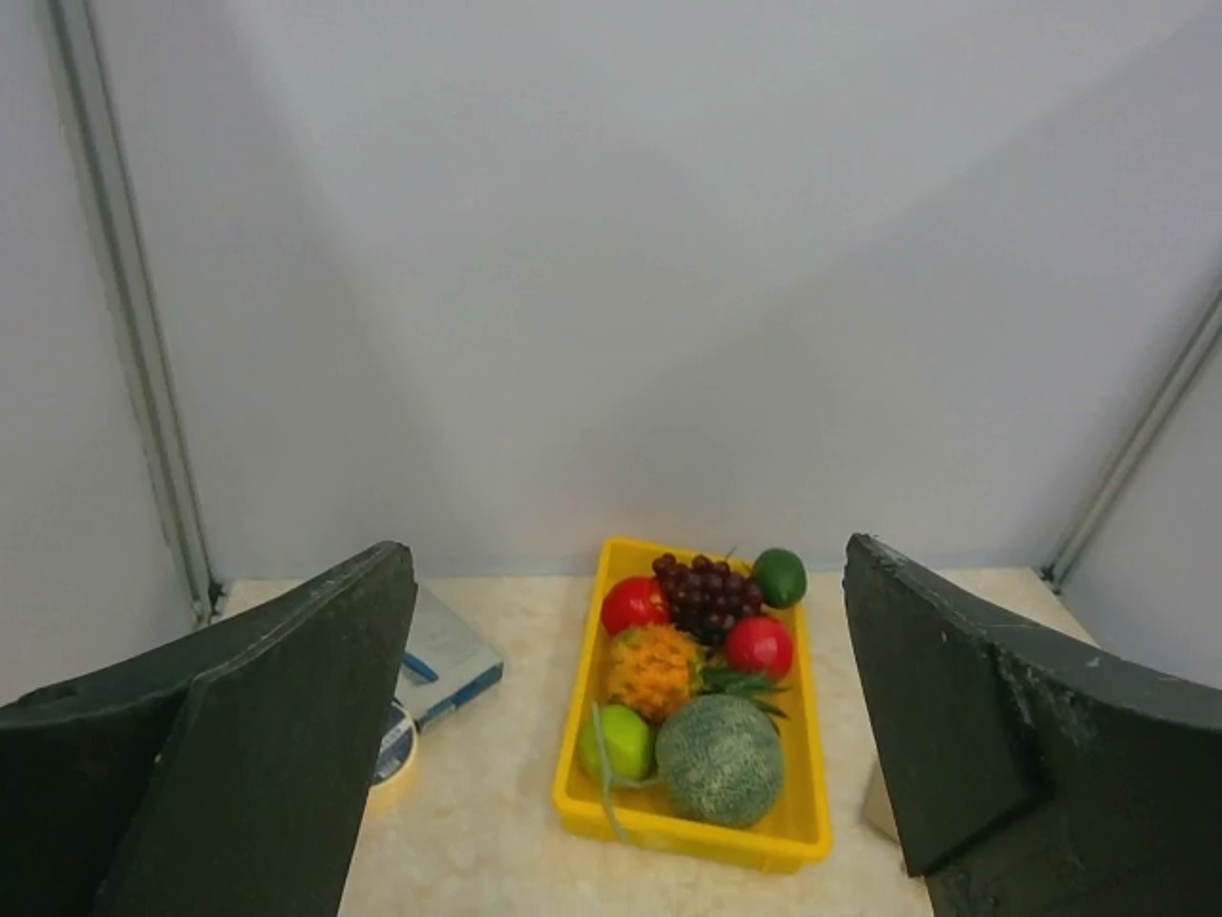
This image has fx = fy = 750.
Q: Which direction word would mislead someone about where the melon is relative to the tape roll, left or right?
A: left
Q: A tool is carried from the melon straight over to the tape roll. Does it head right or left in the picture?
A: left
